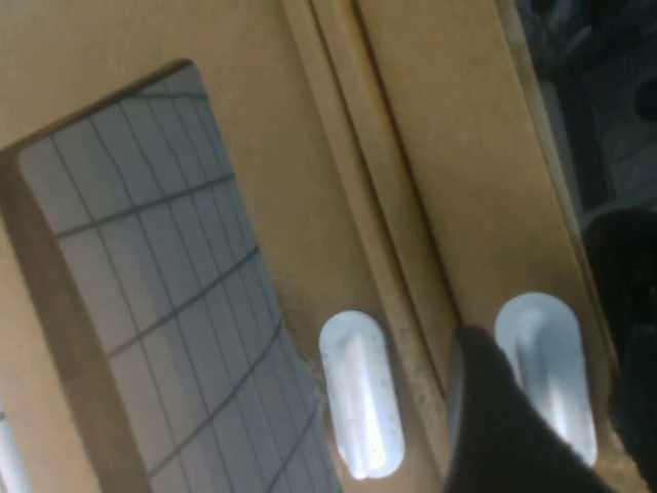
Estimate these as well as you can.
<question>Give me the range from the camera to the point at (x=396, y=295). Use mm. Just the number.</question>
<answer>134</answer>
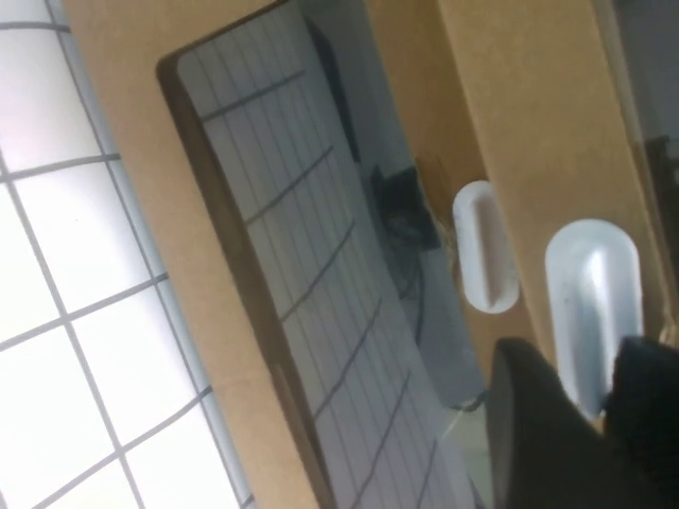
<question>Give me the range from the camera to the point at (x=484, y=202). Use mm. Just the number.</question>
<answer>185</answer>
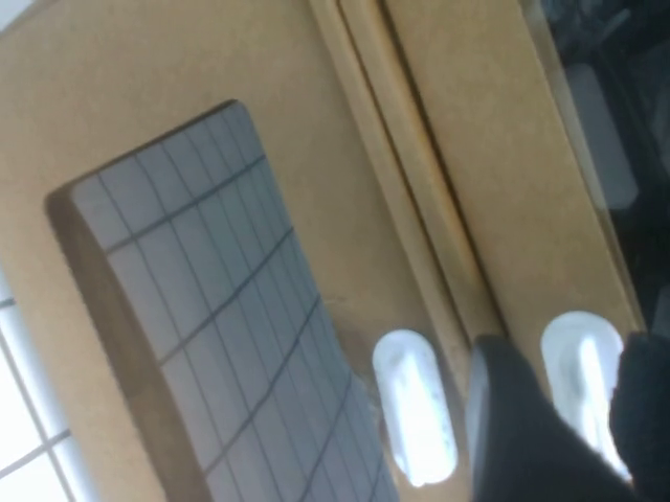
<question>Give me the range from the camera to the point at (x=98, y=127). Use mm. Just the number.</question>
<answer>176</answer>
